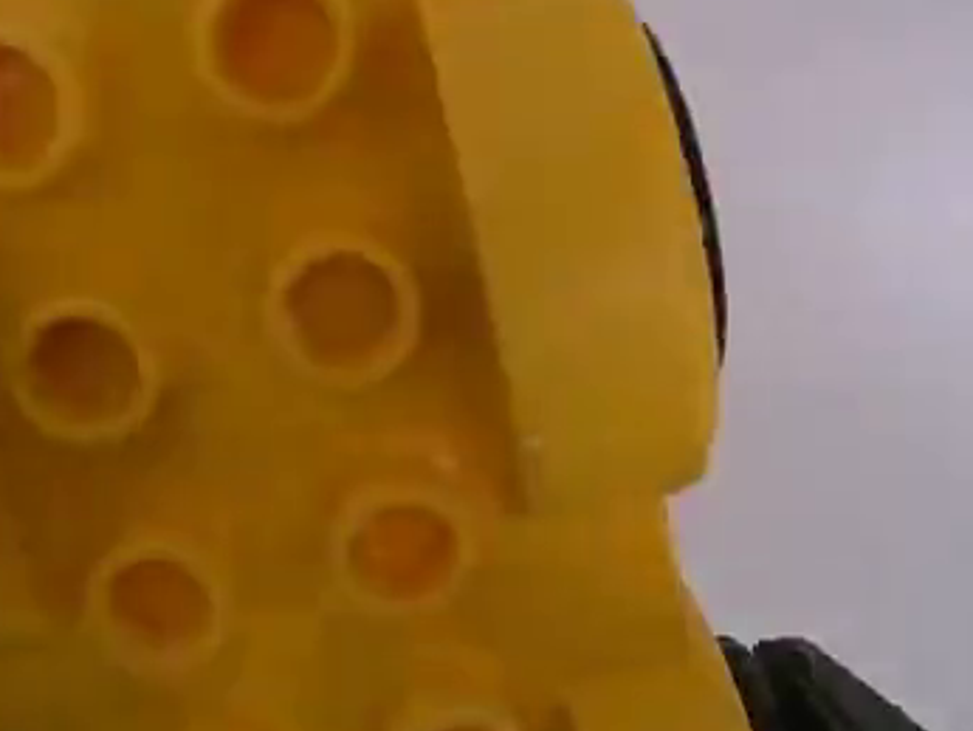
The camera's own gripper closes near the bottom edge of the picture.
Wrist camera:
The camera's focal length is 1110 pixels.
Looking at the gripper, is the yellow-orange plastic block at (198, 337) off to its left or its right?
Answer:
left
